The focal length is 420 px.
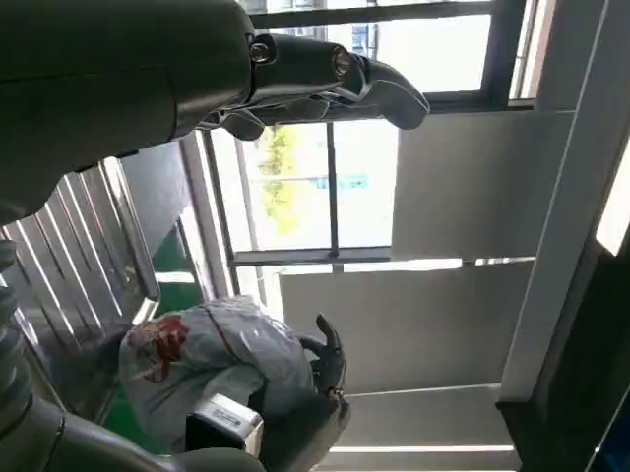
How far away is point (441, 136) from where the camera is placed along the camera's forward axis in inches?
77.24

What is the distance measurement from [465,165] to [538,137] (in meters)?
0.357

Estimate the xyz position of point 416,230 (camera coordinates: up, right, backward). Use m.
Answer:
(0.027, 0.515, -2.148)

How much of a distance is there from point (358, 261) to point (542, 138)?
3.522 ft

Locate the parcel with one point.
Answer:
(203, 359)

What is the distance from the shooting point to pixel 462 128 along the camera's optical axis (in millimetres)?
1950

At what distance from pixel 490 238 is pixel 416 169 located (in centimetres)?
55.0

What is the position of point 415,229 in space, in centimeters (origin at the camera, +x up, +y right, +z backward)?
(3.2, 51.0, -214.8)

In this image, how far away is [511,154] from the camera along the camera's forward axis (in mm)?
1995

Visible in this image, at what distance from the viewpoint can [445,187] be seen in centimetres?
205.2

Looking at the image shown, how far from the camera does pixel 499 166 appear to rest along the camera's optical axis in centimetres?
201.3

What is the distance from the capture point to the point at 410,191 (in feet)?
6.766

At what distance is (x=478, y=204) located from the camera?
2087 millimetres

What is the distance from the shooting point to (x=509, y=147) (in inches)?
78.06
